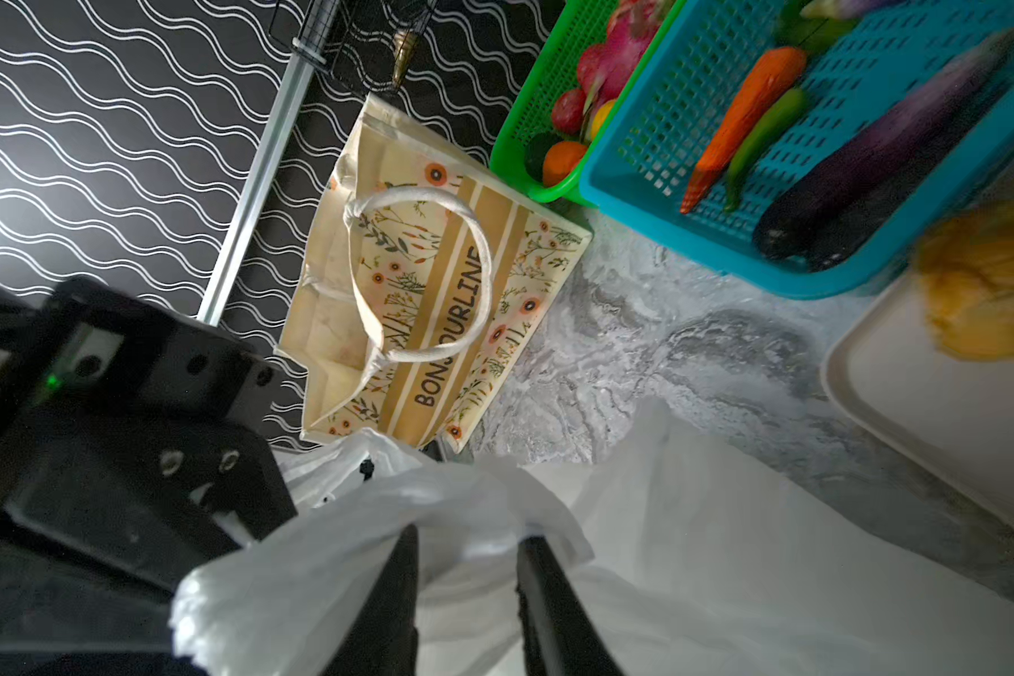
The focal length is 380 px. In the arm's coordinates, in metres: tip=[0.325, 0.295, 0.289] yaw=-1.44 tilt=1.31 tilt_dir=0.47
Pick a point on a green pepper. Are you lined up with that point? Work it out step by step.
Green pepper: at (763, 147)
Going straight down, the gripper lands at: (823, 607)
Gap right in the picture: about 0.119 m, ignoring height (the point only appears left of the landing spot because of the viewpoint)
Gap up in the picture: about 0.312 m
Picture right, in the arm's axes = (cos(yaw), sin(yaw)) = (cos(-1.44), sin(-1.44)) = (0.130, -0.991)
Picture up, in the arm's axes = (-sin(yaw), cos(yaw)) = (0.991, 0.130)
Move = gap right * picture right + gap up * picture up = 0.119 * (0.130, -0.991) + 0.312 * (0.991, 0.130) = (0.325, -0.077) m
Target = tip + move = (0.325, 0.295) + (0.325, -0.077) = (0.650, 0.218) m
Length of the move = sqrt(0.325^2 + (-0.077)^2) = 0.334 m
Lined up (within 0.02 m)? 0.334 >= 0.02, so no
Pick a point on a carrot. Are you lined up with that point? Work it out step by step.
Carrot: at (739, 122)
Going straight down, the gripper lands at: (823, 607)
Gap right in the picture: about 0.116 m, ignoring height (the point only appears left of the landing spot because of the viewpoint)
Gap up in the picture: about 0.339 m
Picture right, in the arm's axes = (cos(yaw), sin(yaw)) = (cos(-1.44), sin(-1.44)) = (0.130, -0.991)
Picture up, in the arm's axes = (-sin(yaw), cos(yaw)) = (0.991, 0.130)
Move = gap right * picture right + gap up * picture up = 0.116 * (0.130, -0.991) + 0.339 * (0.991, 0.130) = (0.351, -0.071) m
Target = tip + move = (0.325, 0.295) + (0.351, -0.071) = (0.676, 0.224) m
Length of the move = sqrt(0.351^2 + (-0.071)^2) = 0.358 m
Lined up (within 0.02 m)? 0.358 >= 0.02, so no
